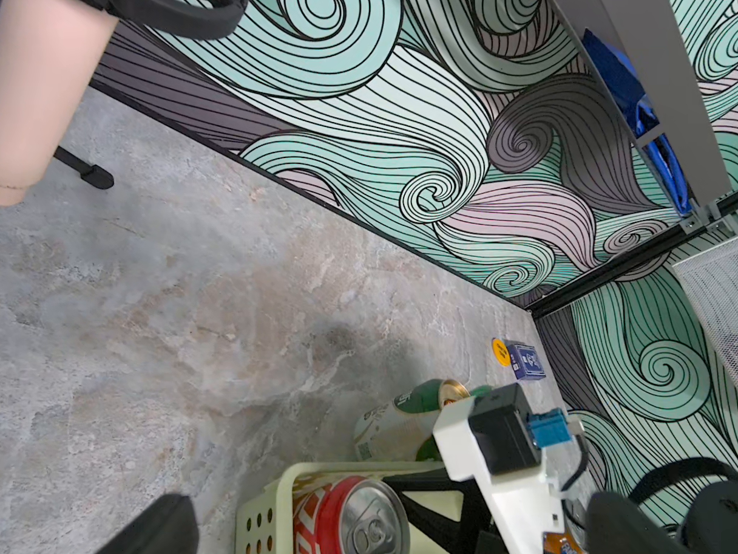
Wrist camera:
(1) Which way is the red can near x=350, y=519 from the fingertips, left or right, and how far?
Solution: 0.022 m to the left
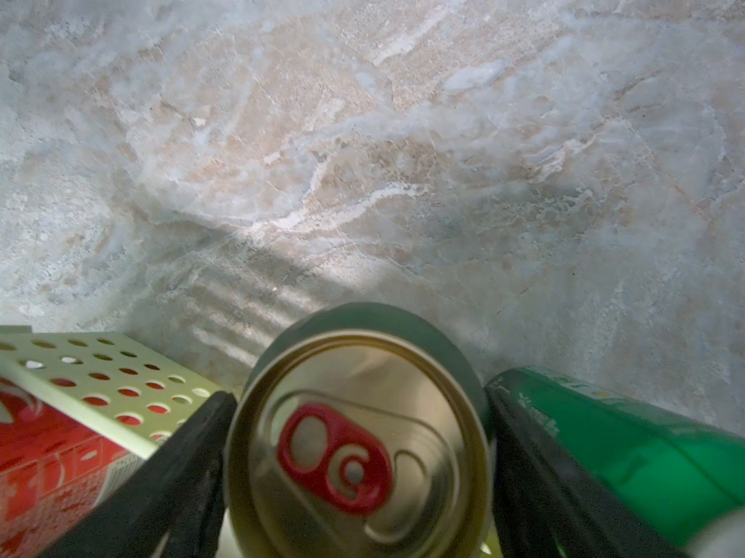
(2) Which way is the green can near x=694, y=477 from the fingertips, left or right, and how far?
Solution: 0.067 m to the right
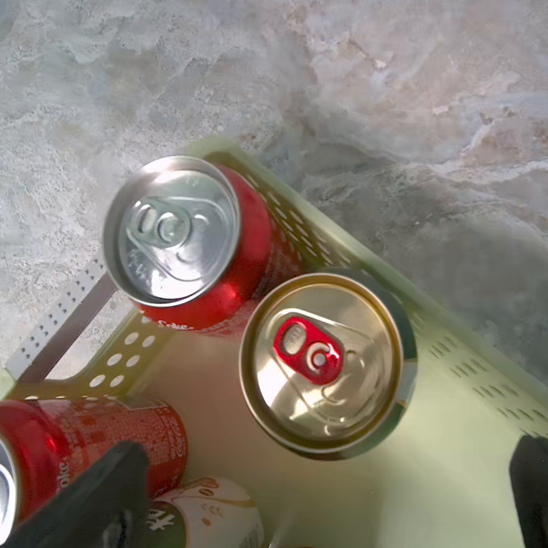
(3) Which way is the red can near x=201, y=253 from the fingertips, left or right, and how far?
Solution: 0.046 m to the left
